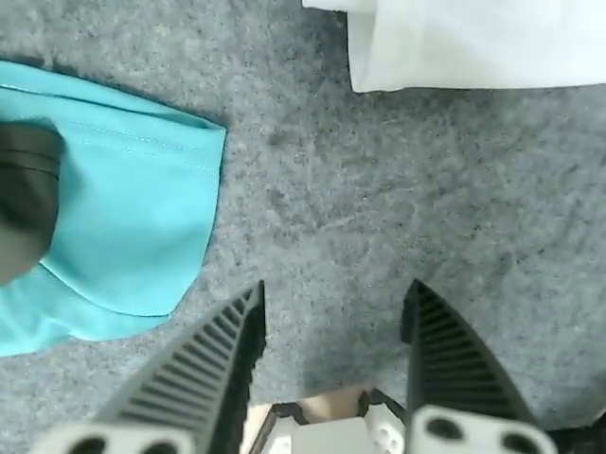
- How far is the spot at pixel (311, 358) from the teal shirt at pixel (105, 228)?
- Approximately 13 cm
- How far is the spot at pixel (359, 233) from the spot at pixel (592, 331)?
- Approximately 15 cm
- How far is the spot at pixel (271, 404) from the spot at pixel (52, 365)?
- Approximately 12 cm
